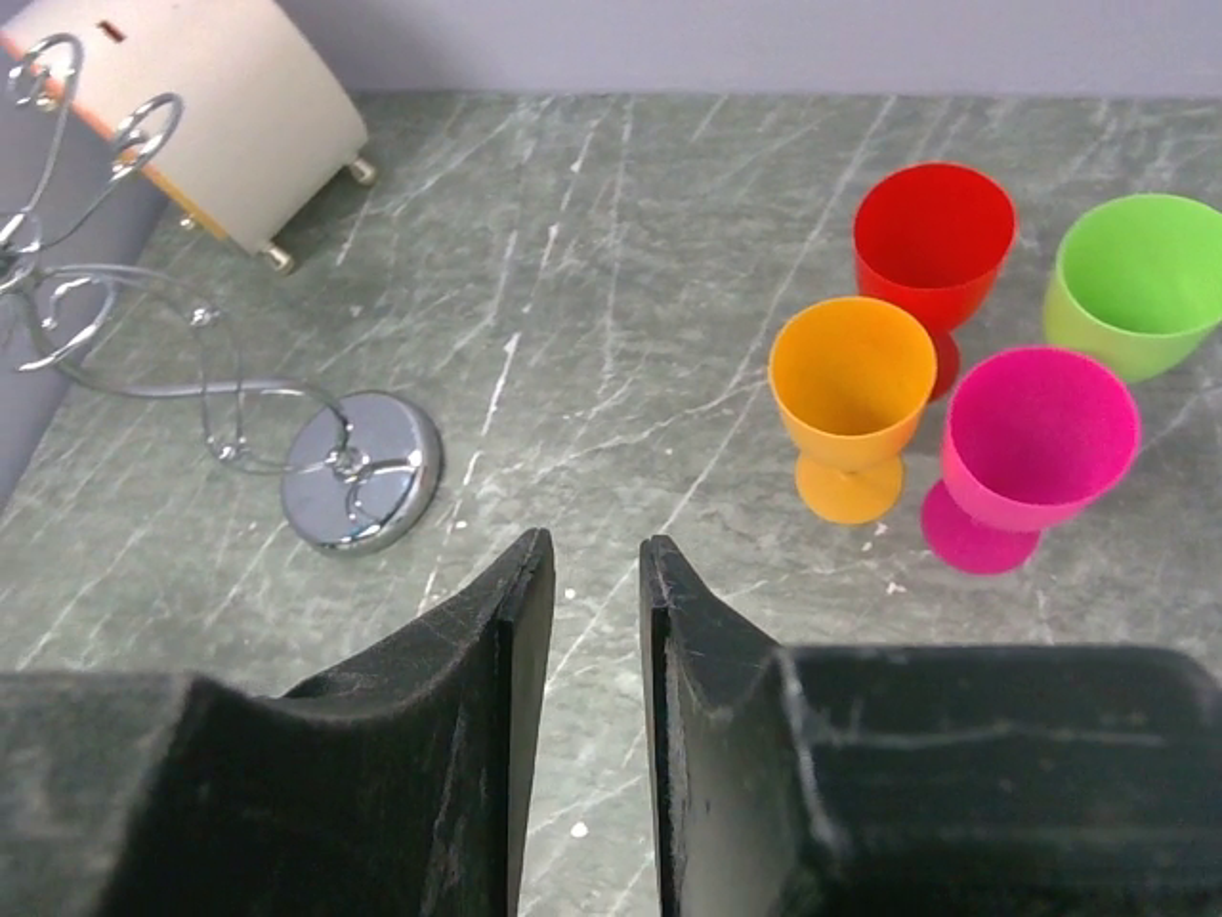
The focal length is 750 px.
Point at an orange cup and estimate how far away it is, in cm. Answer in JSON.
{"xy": [854, 362], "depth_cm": 44.0}
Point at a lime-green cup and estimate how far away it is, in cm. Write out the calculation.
Pixel: (1135, 291)
Opposite edges: (1133, 195), (1133, 381)
Apparent size = 381 − 195 = 186 px
Physical size ≈ 9.5 cm
Distance = focal length × physical size / apparent size = 750 × 9.5 / 186 = 38.3 cm
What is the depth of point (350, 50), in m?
0.788
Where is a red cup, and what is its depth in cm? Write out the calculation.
Pixel: (936, 228)
Opposite edges: (854, 241), (986, 297)
Apparent size = √((986 − 854)² + (297 − 241)²) = 143 px
Physical size ≈ 7.9 cm
Distance = focal length × physical size / apparent size = 750 × 7.9 / 143 = 41.4 cm
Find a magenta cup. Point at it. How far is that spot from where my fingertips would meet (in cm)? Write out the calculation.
Where the fingertips would meet: pixel (609, 538), depth ≈ 14.9 cm
Magenta cup: pixel (1041, 438), depth ≈ 41.2 cm
Forward = object depth − fingertip depth = 41.2 − 14.9 = 26.3 cm
Right of the fingertips ≈ 23.3 cm
Down from the fingertips ≈ -2.5 cm
Straight-line distance = √(forward² + right² + down²) = √(26.3² + 23.3² + (-2.5)²) = 35.2 cm
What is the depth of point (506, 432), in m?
0.626
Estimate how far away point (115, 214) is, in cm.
84.1
